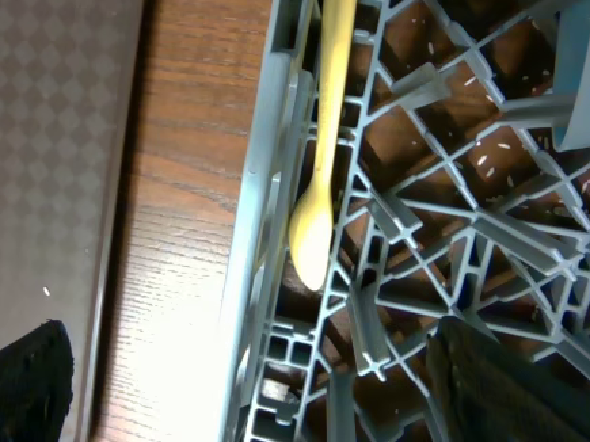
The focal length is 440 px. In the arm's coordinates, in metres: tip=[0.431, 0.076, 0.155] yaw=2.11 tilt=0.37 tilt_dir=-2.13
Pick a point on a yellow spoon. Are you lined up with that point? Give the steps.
Yellow spoon: pixel (311, 223)
Where the gripper would land: (289, 238)
Gap right in the image ≈ 0.011 m
Gap up in the image ≈ 0.009 m
Image right, in the arm's axes = (cos(yaw), sin(yaw)) = (cos(2.11), sin(2.11)) = (-0.513, 0.858)
Image up, in the arm's axes = (-sin(yaw), cos(yaw)) = (-0.858, -0.513)
Move = gap right × image right + gap up × image up = 0.011 × (-0.513, 0.858) + 0.009 × (-0.858, -0.513) = (-0.013, 0.005) m
Goal = tip + move = (0.431, 0.076) + (-0.013, 0.005) = (0.418, 0.081) m
Distance to move = √((-0.013)² + 0.005²) = 0.014 m
Lined up (within 0.02 m)? 0.014 < 0.02, so yes
